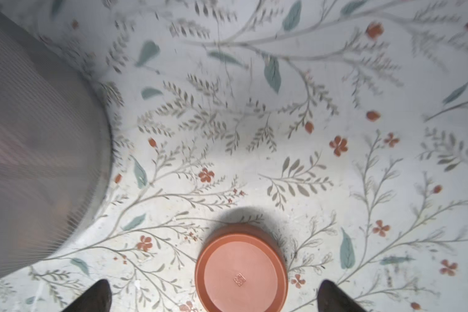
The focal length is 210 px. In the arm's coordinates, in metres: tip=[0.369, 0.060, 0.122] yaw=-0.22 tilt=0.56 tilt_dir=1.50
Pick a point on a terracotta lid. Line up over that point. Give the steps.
Terracotta lid: pixel (240, 274)
Where the gripper would land: (227, 243)
Offset right in the picture ≈ 0.012 m
Offset up in the picture ≈ -0.025 m
Picture right, in the arm's axes = (cos(yaw), sin(yaw)) = (cos(-0.22), sin(-0.22)) = (0.976, -0.218)
Picture up, in the arm's axes = (-sin(yaw), cos(yaw)) = (0.218, 0.976)
Move = offset right × picture right + offset up × picture up = 0.012 × (0.976, -0.218) + (-0.025) × (0.218, 0.976) = (0.006, -0.027) m
Target = tip + move = (0.369, 0.060) + (0.006, -0.027) = (0.375, 0.033) m
Length of the move = √(0.006² + (-0.027)²) = 0.028 m
Lined up to begin with (within 0.02 m)? 0.028 ≥ 0.02, so no
